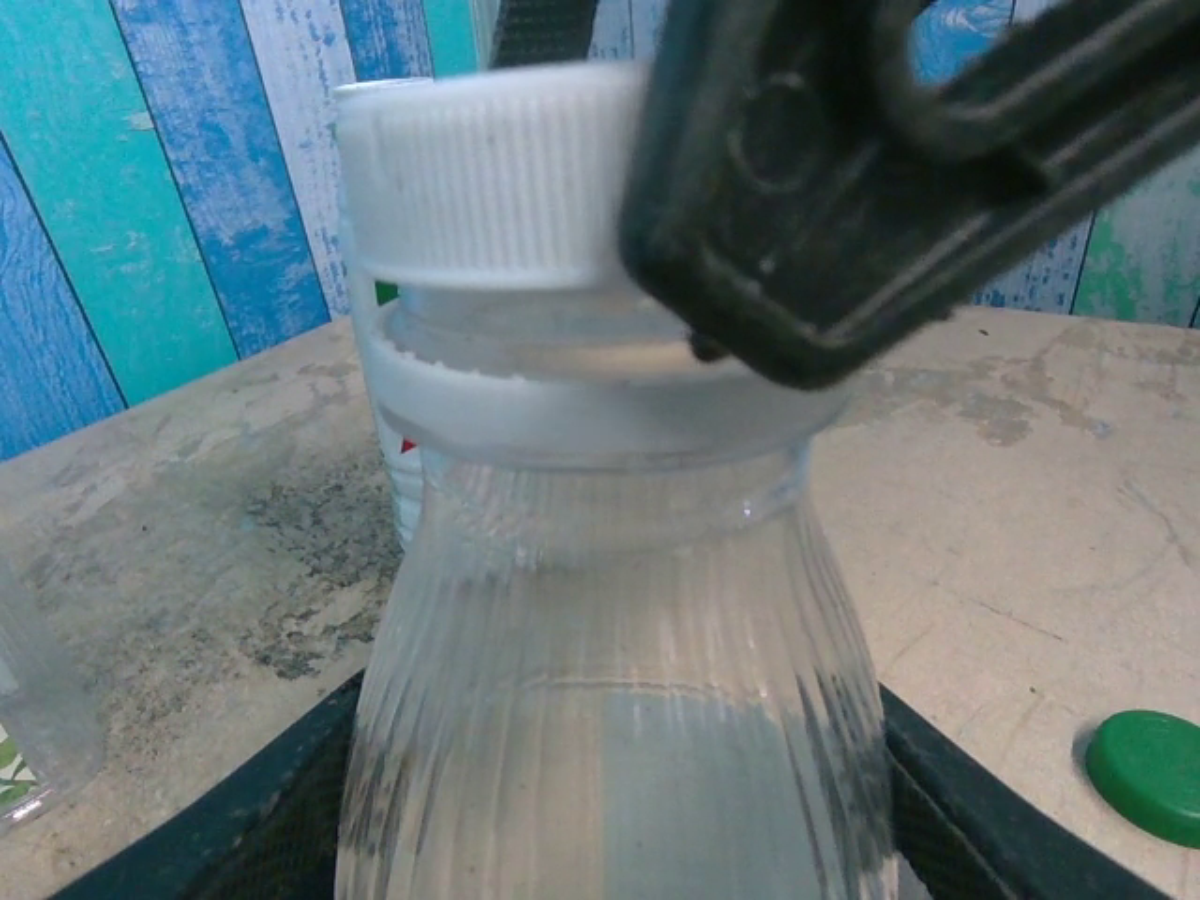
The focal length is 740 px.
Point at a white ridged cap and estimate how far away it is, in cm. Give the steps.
Location: (484, 179)
Opposite edges: (491, 74), (500, 289)
Size in pixels = sqrt((500 - 491)^2 + (289 - 74)^2) = 215 px
Real size: about 1.4 cm
Distance from the camera = focal length * real size / size in pixels = 740 * 1.4 / 215 = 4.8 cm
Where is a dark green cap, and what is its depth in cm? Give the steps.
Location: (1144, 754)
Opposite edges: (1142, 711), (1142, 827)
Size in pixels = 827 - 711 = 116 px
Real size: about 3.6 cm
Distance from the camera = focal length * real size / size in pixels = 740 * 3.6 / 116 = 23.0 cm
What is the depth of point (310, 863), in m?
0.07
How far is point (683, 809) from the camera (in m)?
0.06
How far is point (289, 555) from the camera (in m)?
0.35
